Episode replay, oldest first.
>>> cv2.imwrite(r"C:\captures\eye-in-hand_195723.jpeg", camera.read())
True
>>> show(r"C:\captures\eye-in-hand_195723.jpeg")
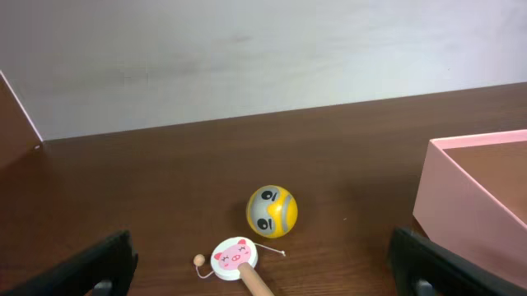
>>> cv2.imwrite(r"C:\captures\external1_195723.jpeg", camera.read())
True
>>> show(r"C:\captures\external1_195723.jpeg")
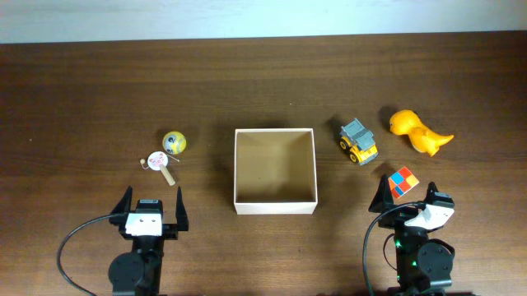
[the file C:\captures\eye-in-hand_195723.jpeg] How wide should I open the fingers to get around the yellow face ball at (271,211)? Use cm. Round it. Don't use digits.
Six centimetres
